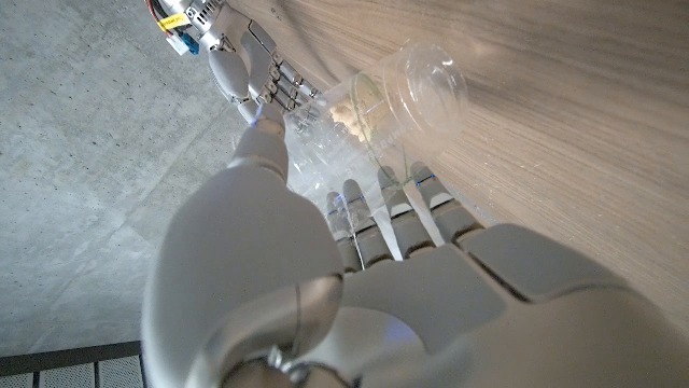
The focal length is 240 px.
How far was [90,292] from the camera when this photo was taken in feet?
3.476

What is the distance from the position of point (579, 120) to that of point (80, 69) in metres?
1.062

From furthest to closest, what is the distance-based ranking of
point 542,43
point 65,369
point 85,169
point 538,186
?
point 65,369
point 85,169
point 538,186
point 542,43

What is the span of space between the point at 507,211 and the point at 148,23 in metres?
0.999

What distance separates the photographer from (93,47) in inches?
26.15

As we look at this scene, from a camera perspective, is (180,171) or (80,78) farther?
(180,171)

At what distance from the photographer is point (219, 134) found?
100.4 cm

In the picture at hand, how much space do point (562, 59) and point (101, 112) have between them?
1081 mm

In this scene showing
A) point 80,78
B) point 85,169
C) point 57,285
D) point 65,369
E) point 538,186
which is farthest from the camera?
point 65,369

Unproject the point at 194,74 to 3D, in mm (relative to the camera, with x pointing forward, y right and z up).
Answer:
(839, -507, 403)

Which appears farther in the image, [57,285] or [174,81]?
[57,285]

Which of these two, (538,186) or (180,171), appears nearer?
(538,186)

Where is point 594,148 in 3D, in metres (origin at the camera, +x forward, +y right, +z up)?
(0.154, 0.164, 0.031)

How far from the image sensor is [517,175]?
237 millimetres

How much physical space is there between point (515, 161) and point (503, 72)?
0.295 feet

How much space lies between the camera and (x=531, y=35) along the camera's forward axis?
5.28 inches

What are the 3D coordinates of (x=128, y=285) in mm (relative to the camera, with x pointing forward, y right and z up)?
(1153, -1014, -374)

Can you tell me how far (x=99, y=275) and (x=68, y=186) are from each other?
0.436 m

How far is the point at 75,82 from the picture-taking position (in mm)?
681

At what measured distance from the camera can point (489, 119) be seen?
20.8 cm

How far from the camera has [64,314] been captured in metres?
1.045

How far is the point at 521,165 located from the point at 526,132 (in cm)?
4.5

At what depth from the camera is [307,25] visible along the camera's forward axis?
14.61 inches
